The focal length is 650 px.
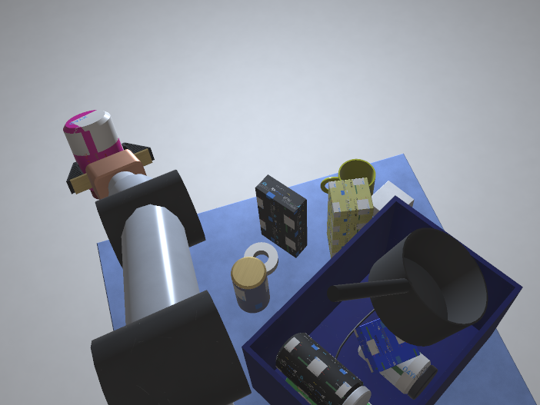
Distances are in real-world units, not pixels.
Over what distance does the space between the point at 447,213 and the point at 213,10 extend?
1.36 meters

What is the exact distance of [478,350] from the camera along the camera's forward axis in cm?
119.7

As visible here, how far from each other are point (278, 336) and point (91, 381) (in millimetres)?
1086

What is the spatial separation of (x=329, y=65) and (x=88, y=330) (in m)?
1.37

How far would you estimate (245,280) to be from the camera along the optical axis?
117.9cm

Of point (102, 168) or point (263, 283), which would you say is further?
point (263, 283)

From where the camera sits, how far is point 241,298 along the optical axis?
4.013 feet

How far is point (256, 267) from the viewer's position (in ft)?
3.91

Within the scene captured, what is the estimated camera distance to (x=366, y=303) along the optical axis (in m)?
1.27

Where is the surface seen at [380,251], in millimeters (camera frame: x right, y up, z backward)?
(216, -96, -1266)

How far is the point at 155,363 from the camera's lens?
0.52 metres

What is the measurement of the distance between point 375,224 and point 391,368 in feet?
0.83

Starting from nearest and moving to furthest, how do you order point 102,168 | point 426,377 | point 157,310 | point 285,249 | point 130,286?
point 157,310 → point 130,286 → point 102,168 → point 426,377 → point 285,249

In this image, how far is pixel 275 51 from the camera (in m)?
2.67

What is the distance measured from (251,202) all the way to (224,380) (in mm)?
897

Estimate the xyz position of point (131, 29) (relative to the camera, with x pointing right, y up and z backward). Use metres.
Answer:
(-0.594, 0.741, -2.781)

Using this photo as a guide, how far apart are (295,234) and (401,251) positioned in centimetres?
29.6

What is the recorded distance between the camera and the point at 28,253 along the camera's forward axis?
2226 millimetres

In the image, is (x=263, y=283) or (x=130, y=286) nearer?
(x=130, y=286)

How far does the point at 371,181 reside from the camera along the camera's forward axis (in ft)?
4.52

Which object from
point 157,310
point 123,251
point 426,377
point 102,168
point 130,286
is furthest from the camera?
point 426,377

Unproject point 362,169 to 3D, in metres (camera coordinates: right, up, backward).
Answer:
(0.197, 0.070, -1.375)

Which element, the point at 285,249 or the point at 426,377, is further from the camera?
the point at 285,249
